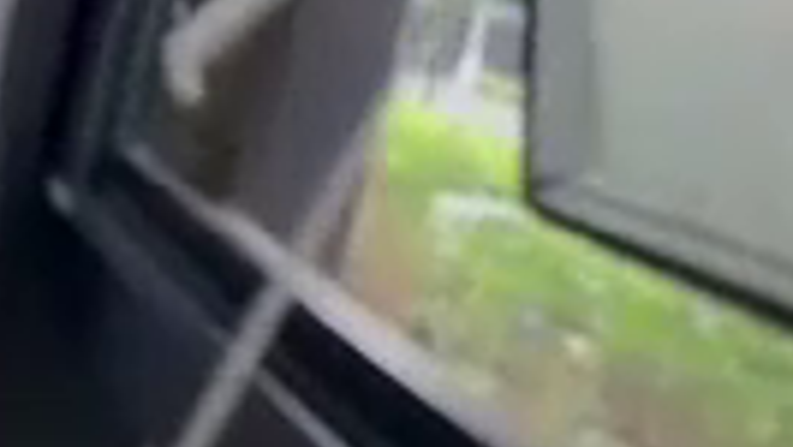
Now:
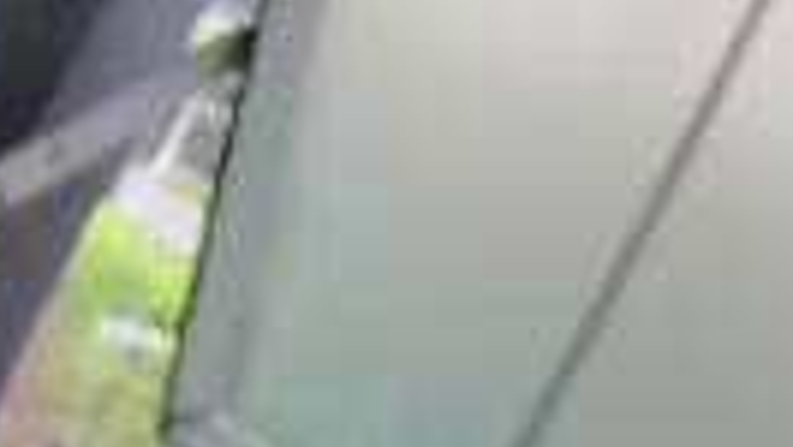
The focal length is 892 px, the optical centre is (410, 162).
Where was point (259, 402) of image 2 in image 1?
[622, 162]
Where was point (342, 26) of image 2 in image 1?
out of view
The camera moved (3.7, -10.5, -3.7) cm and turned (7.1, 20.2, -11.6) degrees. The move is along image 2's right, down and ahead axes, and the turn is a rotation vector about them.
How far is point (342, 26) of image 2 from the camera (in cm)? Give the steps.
In image 1: out of view, so can't triangulate
Estimated depth: about 60.6 cm
